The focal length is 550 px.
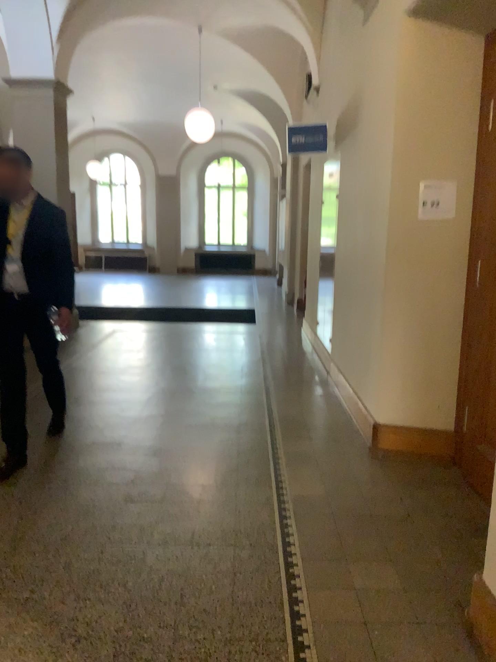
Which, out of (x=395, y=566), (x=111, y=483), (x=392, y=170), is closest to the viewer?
(x=395, y=566)

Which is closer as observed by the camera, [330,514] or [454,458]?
[330,514]

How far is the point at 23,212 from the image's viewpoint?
3.35m

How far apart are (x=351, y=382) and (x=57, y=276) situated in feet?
8.30

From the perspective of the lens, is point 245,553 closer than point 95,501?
Yes

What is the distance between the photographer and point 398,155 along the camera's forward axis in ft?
11.0

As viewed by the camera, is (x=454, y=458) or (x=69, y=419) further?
(x=69, y=419)

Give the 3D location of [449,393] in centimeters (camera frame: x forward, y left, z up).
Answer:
(349, -128, -44)

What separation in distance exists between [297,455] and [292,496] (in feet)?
1.89

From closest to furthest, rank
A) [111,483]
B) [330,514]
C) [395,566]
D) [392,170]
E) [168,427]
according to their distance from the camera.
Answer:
1. [395,566]
2. [330,514]
3. [111,483]
4. [392,170]
5. [168,427]

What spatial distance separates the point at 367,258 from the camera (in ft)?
12.8

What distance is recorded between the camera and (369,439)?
12.0 feet

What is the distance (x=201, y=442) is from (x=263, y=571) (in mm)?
1500

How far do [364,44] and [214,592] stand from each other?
3.73 meters

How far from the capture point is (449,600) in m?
2.18

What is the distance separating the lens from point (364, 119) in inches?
157

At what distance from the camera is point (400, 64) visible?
3.31 metres

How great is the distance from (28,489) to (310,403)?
2.34 m

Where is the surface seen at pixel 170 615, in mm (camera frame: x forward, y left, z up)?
(2078, 288, -1097)

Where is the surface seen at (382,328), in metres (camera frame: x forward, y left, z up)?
(3.60, -0.88, -0.03)

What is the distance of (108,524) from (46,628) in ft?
2.35

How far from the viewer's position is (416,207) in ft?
11.0

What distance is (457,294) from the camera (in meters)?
3.38
